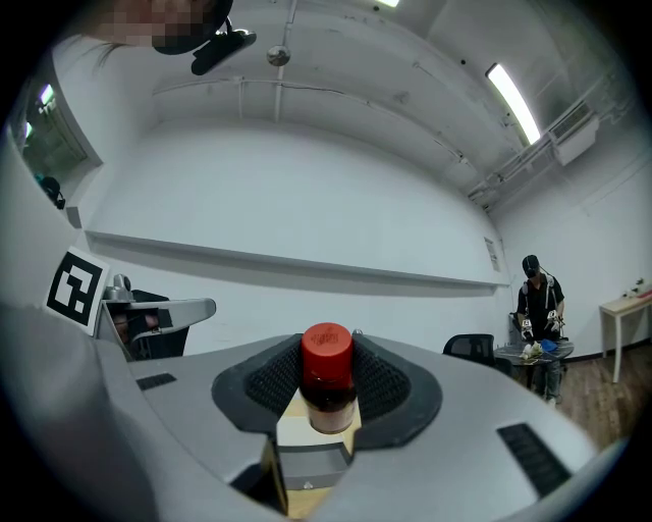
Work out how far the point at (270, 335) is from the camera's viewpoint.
The point at (270, 335) sits about 85.7 cm away.
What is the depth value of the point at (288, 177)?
The camera is 112.2 cm from the point at (288, 177).
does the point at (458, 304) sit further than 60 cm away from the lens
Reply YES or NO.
YES
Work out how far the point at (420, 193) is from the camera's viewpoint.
I'd say 157.2 cm.
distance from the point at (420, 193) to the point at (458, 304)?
My estimate is 135.8 cm.
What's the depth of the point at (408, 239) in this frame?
123.1 cm, roughly.
